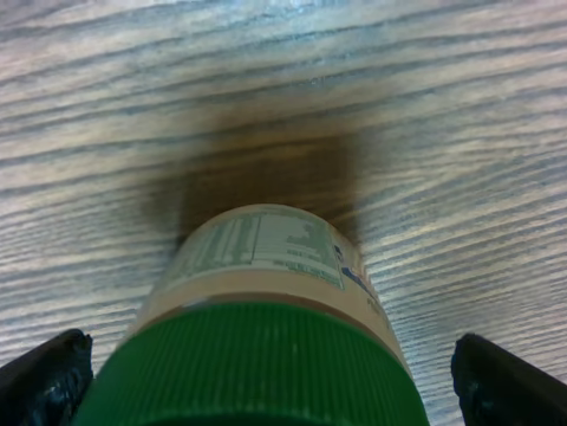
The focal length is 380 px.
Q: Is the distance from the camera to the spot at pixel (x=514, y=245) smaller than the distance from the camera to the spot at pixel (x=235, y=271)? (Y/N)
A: N
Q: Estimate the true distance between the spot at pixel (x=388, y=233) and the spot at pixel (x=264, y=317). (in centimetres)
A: Roughly 7.3 cm in a straight line.
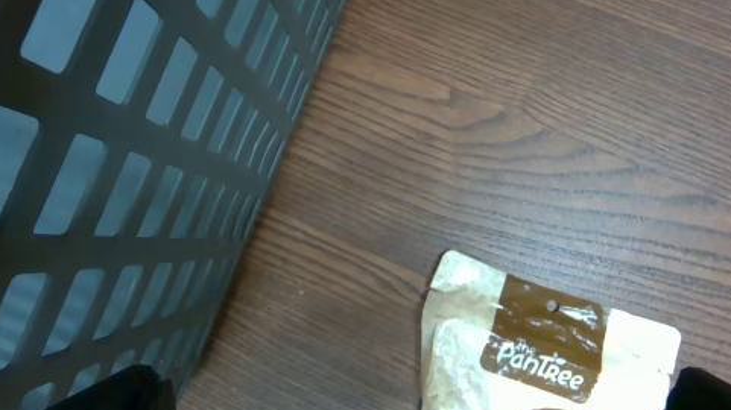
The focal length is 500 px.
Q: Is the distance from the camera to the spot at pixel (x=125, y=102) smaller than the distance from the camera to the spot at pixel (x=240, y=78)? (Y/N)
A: Y
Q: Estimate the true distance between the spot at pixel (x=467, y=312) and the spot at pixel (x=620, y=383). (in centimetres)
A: Roughly 10.3 cm in a straight line.
